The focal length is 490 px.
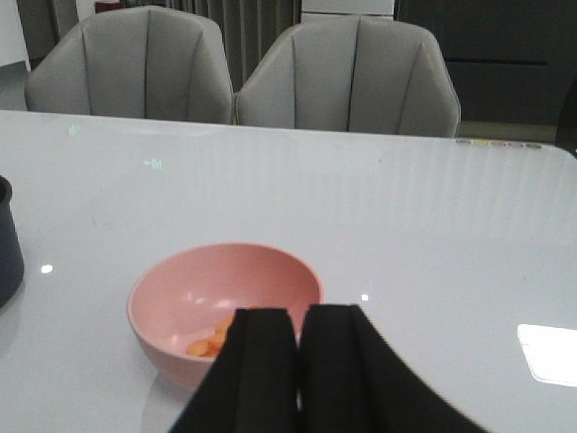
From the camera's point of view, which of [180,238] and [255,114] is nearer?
[180,238]

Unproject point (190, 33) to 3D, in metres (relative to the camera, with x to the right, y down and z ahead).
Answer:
(-0.226, -0.425, 1.132)

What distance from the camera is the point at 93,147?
0.78 metres

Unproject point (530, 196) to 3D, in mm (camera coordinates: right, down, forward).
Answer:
(316, -26, 642)

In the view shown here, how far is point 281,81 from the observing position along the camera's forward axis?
110.0 centimetres

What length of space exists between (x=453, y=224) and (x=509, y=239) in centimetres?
6.0

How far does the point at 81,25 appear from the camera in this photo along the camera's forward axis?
115.4 centimetres

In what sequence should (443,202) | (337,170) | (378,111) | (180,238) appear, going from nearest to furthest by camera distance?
1. (180,238)
2. (443,202)
3. (337,170)
4. (378,111)

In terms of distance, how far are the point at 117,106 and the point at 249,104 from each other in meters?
0.35

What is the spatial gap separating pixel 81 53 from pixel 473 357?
1103mm

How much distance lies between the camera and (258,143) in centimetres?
81.0

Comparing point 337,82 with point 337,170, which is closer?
point 337,170

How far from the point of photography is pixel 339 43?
1.11 metres

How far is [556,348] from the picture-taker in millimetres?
388

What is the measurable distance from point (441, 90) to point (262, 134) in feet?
1.31

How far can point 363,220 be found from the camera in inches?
22.56

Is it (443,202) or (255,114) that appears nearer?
(443,202)

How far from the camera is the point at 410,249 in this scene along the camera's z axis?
518 millimetres

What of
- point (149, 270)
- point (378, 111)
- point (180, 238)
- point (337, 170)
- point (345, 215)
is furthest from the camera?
point (378, 111)

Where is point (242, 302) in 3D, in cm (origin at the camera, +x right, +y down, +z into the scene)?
(-3.8, 7.1, 40.5)

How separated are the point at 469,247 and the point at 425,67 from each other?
0.62 m

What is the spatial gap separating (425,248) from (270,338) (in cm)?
44.2

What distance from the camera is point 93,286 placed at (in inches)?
17.67
